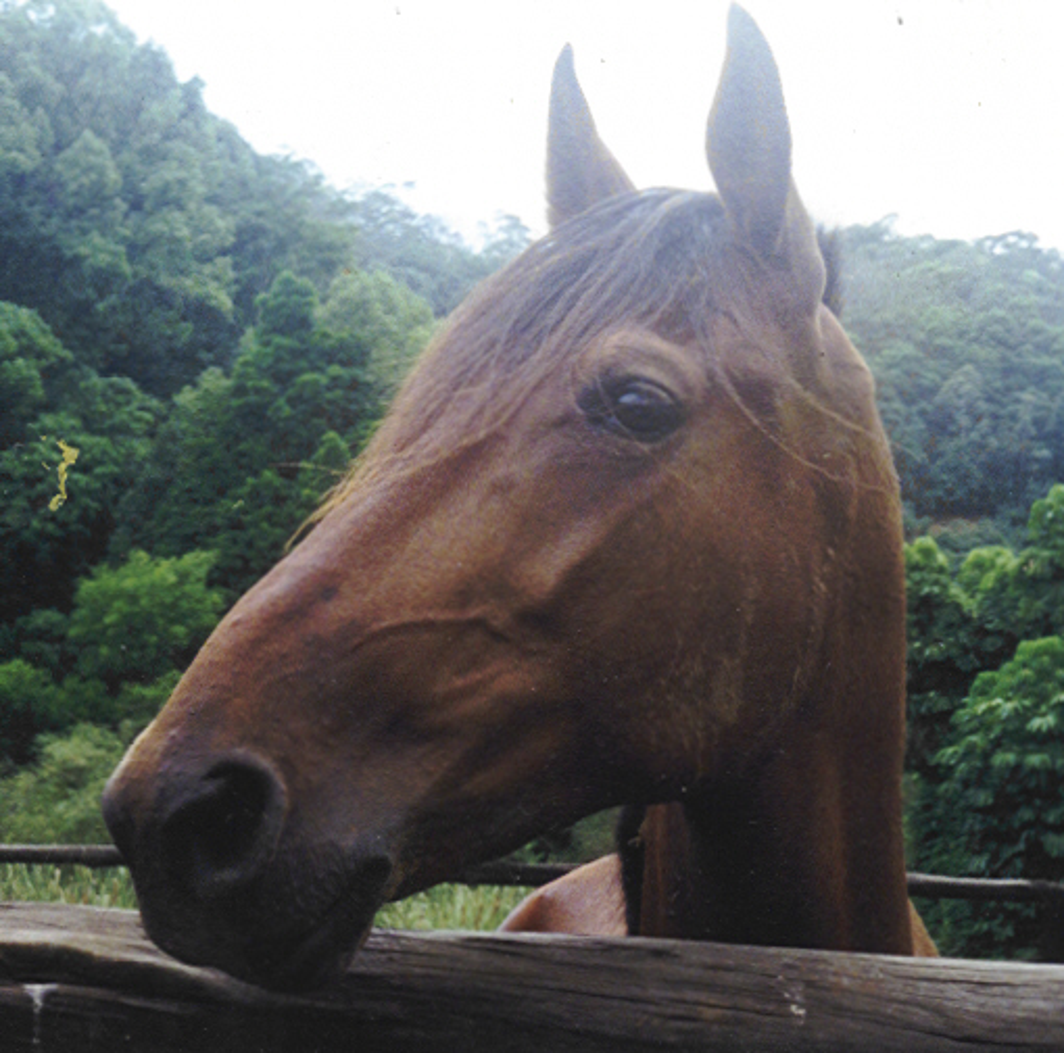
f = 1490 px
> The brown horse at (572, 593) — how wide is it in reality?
62.0 cm
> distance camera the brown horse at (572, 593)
98.3 cm
